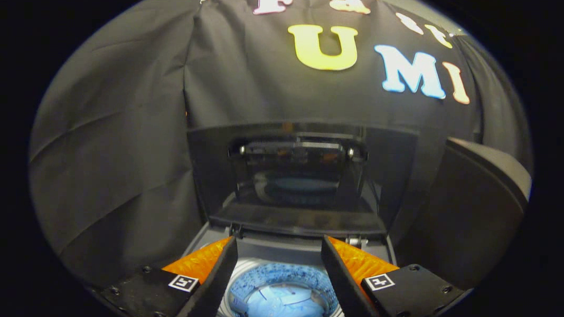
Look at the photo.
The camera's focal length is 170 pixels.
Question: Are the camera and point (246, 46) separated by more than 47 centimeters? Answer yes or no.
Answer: yes

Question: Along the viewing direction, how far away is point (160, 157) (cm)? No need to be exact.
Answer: 56

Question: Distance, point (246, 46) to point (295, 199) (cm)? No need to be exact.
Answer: 77

